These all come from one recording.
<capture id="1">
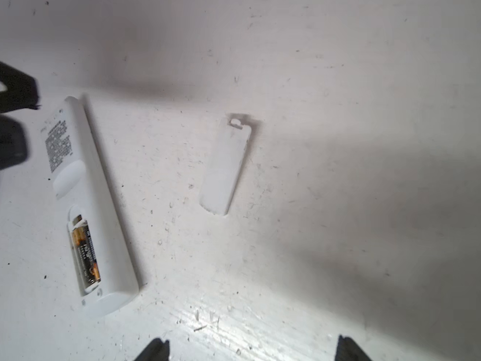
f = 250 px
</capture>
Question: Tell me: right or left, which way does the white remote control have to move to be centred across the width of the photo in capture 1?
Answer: right

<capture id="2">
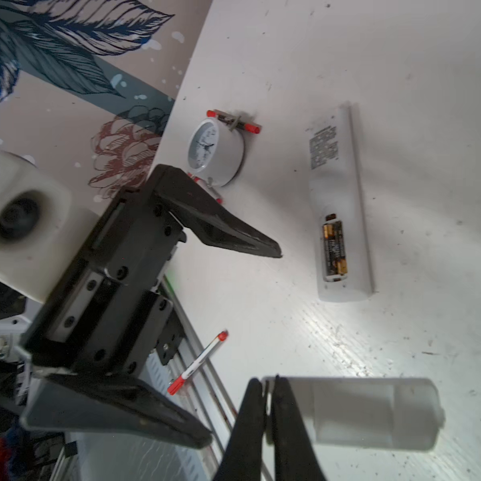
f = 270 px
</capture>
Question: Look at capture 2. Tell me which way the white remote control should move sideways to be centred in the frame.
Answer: left

